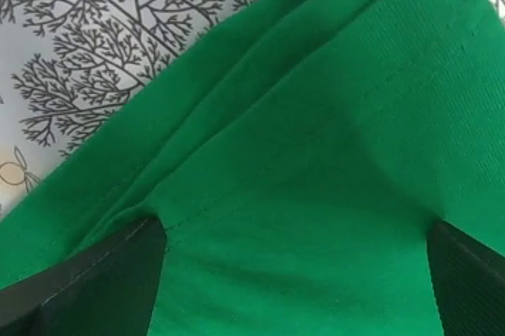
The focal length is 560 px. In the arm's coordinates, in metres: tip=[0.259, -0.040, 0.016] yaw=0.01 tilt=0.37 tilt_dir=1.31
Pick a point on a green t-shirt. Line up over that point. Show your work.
Green t-shirt: at (360, 107)
Going straight down, the gripper lands at: (289, 233)
Error right in the picture ≈ 0.016 m
Error up in the picture ≈ 0.037 m
Picture right, in the arm's axes = (cos(yaw), sin(yaw)) = (cos(0.01), sin(0.01)) = (1.000, 0.010)
Picture up, in the arm's axes = (-sin(yaw), cos(yaw)) = (-0.010, 1.000)
Move = error right × picture right + error up × picture up = 0.016 × (1.000, 0.010) + 0.037 × (-0.010, 1.000) = (0.016, 0.037) m
Goal = tip + move = (0.259, -0.040) + (0.016, 0.037) = (0.275, -0.003) m
Length of the move = √(0.016² + 0.037²) = 0.040 m
Lined up before moving (within 0.02 m)? 0.040 ≥ 0.02, so no
